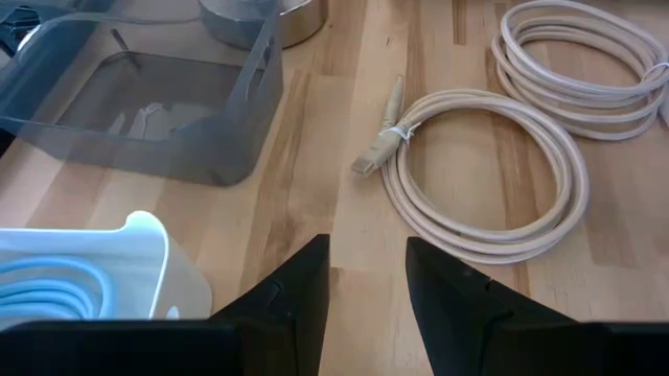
Prompt: I'm trying to aim at the light blue coil at pixel (43, 287) — tell me the sideways and up/down shift. Report lengths in inches.
Response: 7.8 inches left, 2.9 inches down

